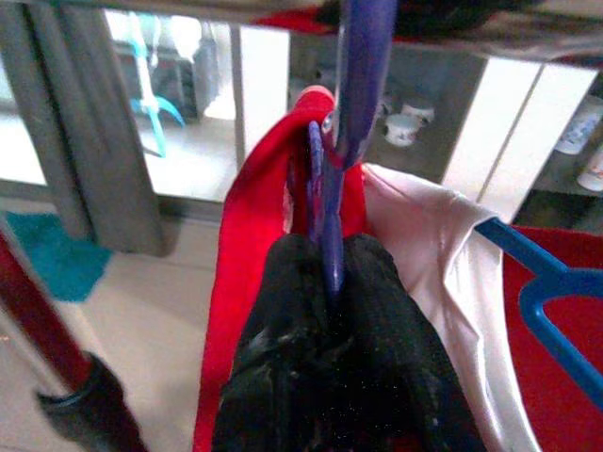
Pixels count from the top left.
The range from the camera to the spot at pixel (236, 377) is 5.9 cm.
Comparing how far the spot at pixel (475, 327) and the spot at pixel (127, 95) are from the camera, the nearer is the spot at pixel (475, 327).
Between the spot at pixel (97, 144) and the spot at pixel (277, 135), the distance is 81.4 cm.
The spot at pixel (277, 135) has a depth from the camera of 13.5 cm.
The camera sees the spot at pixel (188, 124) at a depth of 100.8 cm.
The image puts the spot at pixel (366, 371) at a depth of 6.0 cm.
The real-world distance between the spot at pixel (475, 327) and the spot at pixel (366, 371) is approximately 8.1 cm.
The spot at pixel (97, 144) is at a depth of 81.1 cm.
